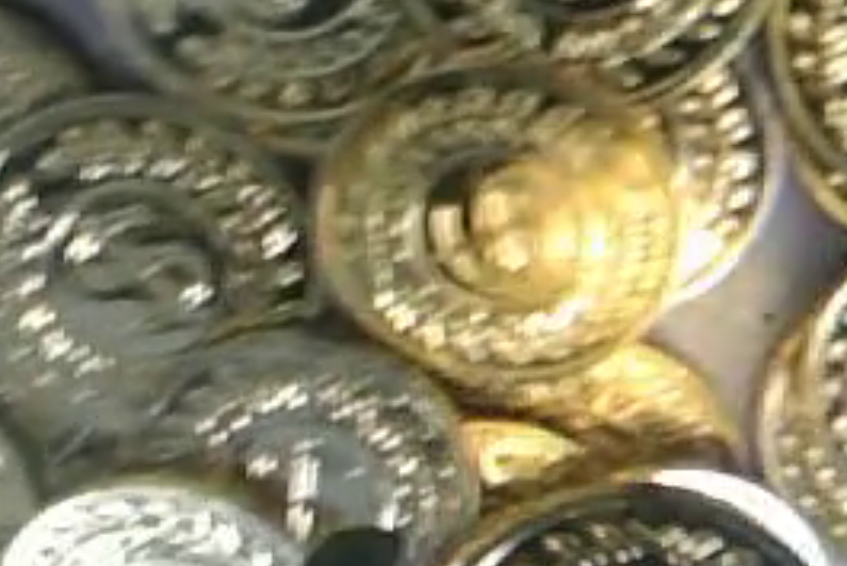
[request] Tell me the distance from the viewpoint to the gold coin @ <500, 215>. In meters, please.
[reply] Roughly 0.145 m
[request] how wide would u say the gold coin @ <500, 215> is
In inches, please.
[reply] Roughly 1.3 in
